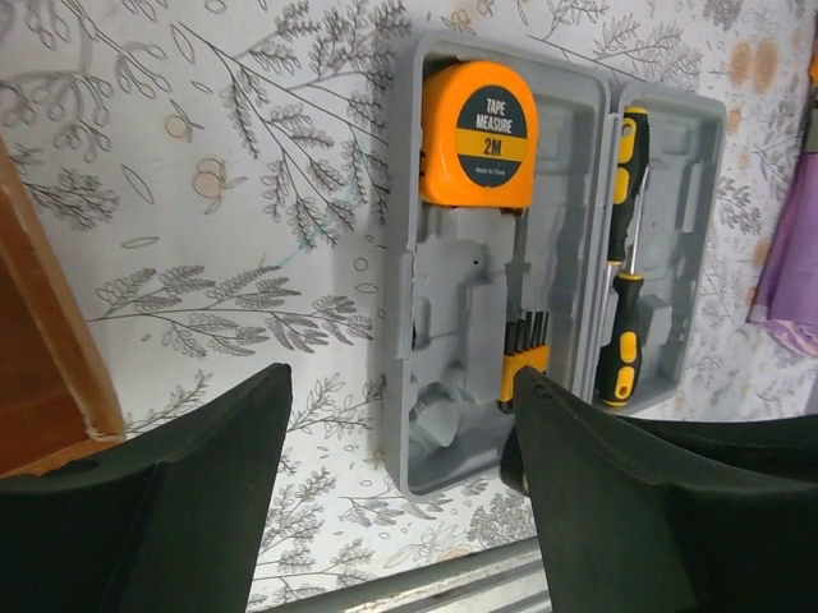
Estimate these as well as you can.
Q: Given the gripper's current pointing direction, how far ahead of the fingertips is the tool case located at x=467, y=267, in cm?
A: 8.5 cm
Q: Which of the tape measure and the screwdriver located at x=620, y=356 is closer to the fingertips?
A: The tape measure
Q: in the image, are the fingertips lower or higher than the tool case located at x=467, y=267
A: Lower
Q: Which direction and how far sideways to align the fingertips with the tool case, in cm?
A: 3.0 cm to the right
